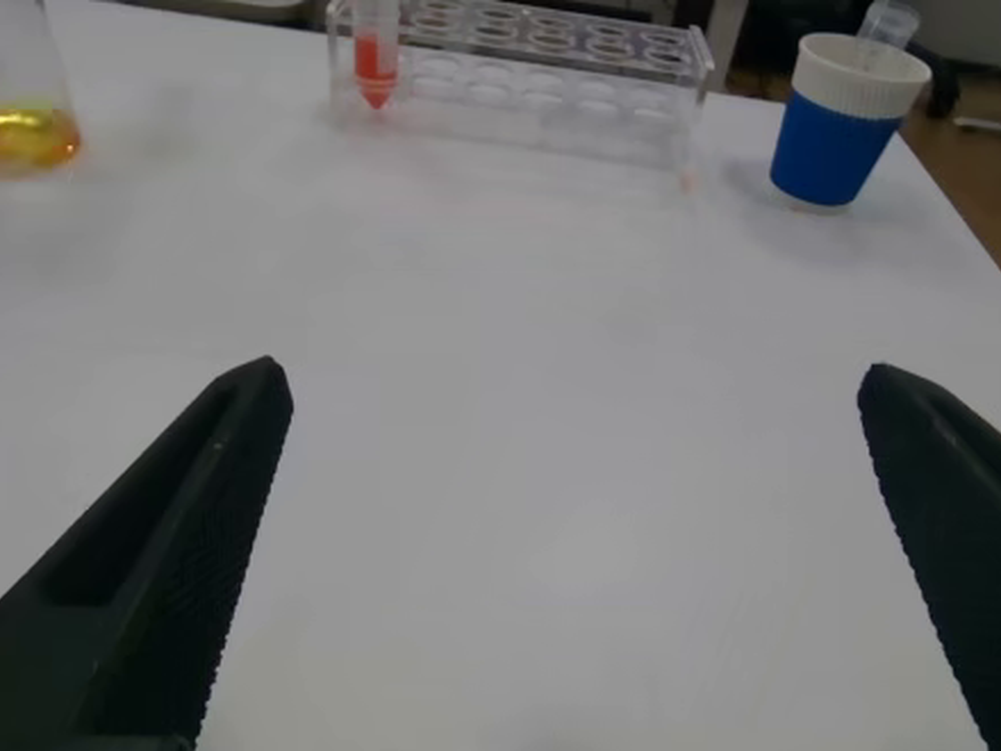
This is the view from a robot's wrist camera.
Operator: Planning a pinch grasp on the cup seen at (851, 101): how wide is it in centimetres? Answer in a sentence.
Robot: I'd say 6.5 cm.
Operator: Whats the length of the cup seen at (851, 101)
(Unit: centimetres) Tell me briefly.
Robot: around 10.2 cm
